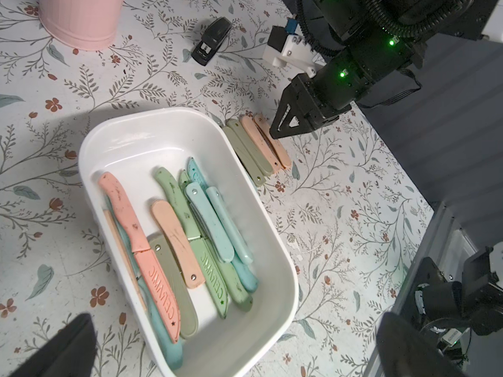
With 370 mm more along my pointing direction, would I still be short of the storage box at x=87, y=156? Write 1 for yes and 0 for no.

0

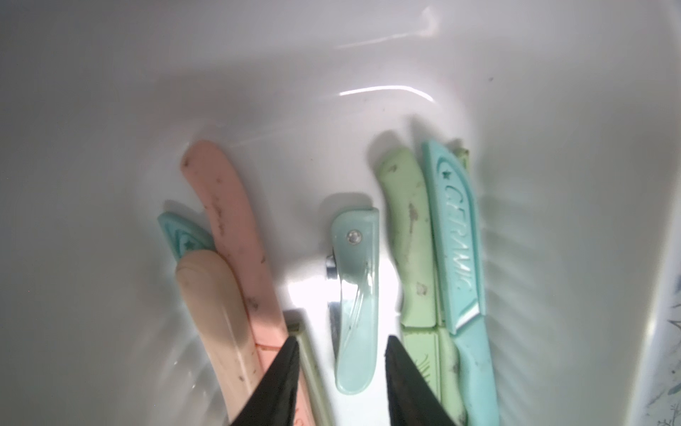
With 57 mm more along my pointing direction, would I still be short of the fruit knife at x=355, y=280? Write 1 for yes and 0 for no.

0

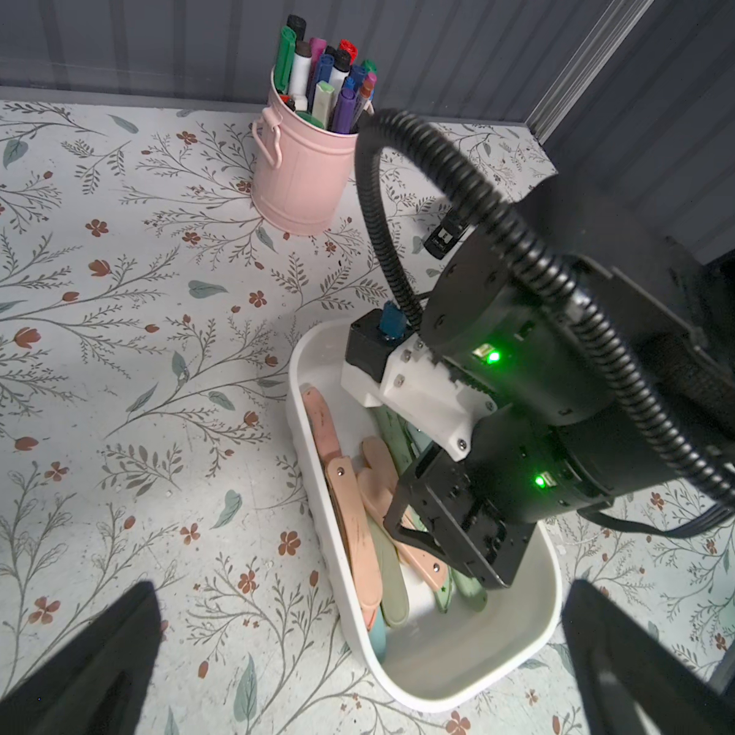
With 180 mm more along my pointing direction, would I still be short of the storage box at x=471, y=642? Write 1 for yes and 0 for no.

0

